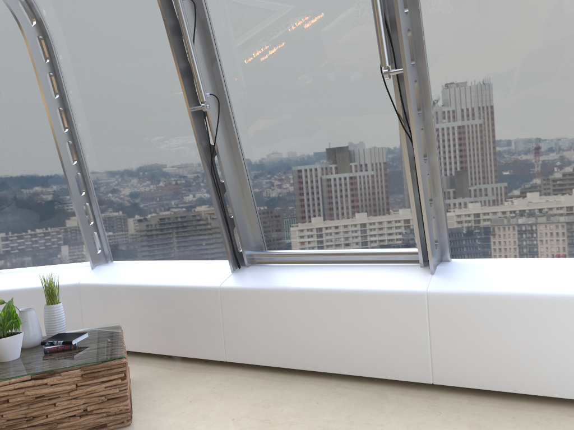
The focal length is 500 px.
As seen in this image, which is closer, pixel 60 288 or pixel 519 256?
pixel 519 256

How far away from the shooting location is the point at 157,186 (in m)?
4.36

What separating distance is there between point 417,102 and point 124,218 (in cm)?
293

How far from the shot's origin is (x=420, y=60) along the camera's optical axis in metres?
3.02

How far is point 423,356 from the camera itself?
3.07m

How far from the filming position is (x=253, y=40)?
347cm

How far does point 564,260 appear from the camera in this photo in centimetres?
313

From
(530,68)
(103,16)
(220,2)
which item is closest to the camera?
(530,68)

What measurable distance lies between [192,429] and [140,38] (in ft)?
9.38

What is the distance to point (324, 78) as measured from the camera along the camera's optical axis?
3.36 m

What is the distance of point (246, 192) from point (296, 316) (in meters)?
1.07

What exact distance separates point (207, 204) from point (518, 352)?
8.40ft

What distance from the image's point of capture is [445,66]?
301cm

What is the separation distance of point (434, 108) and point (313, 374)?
199cm

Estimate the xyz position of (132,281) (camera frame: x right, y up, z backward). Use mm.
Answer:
(-1307, -567, -4206)

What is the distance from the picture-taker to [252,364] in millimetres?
3814

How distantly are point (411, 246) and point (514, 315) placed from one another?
0.90 meters

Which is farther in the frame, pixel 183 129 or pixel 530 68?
pixel 183 129

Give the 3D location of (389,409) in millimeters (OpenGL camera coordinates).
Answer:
(597, -1130, -2884)

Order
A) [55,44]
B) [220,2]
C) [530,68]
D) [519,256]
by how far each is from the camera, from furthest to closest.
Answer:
1. [55,44]
2. [220,2]
3. [519,256]
4. [530,68]

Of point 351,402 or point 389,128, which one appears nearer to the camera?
point 351,402

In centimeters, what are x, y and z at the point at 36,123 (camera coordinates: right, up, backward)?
(-226, 83, -449)

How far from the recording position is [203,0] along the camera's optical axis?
3.49 m
